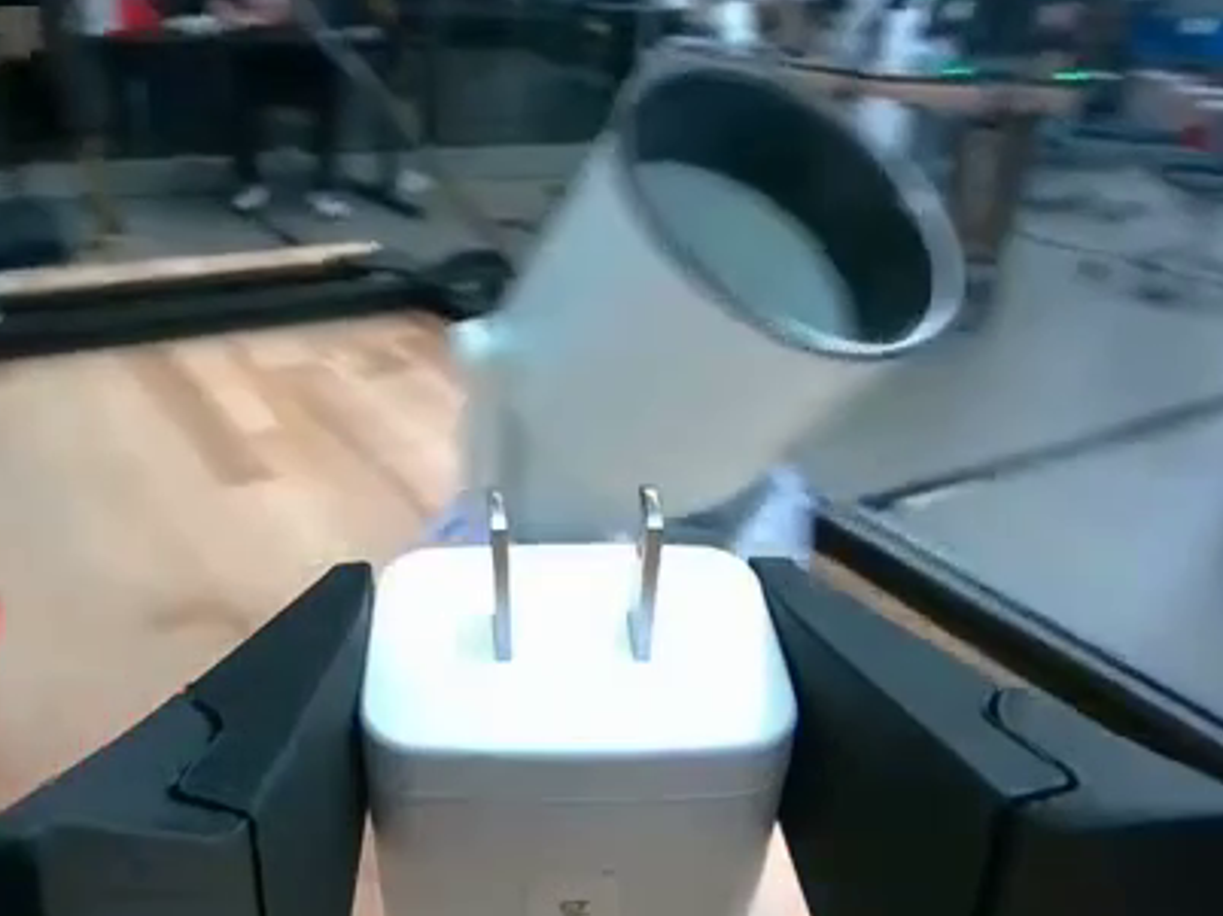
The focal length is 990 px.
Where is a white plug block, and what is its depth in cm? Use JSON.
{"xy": [576, 762], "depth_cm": 8.0}
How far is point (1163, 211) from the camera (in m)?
4.03
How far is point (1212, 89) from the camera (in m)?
3.92
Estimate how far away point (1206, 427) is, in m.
2.89
